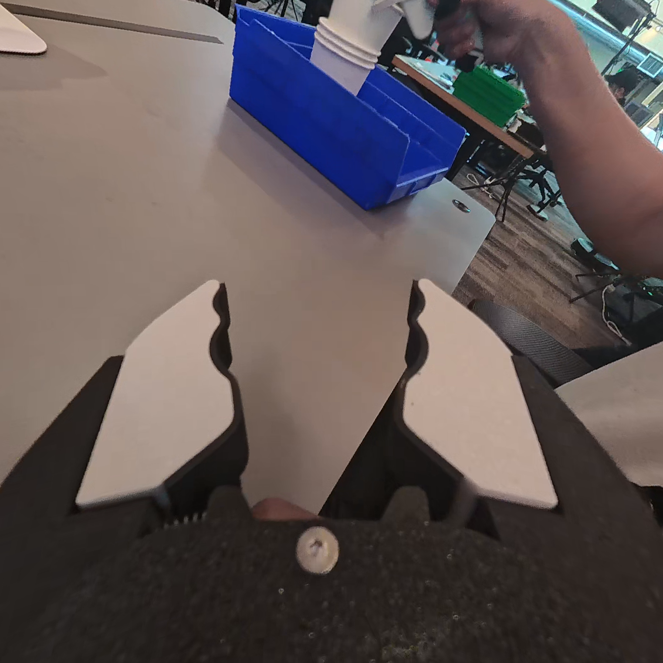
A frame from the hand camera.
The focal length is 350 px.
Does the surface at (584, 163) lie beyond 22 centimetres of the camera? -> yes
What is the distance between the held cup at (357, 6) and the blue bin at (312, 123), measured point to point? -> 13.7 centimetres
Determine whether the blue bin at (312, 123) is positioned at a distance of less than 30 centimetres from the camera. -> no
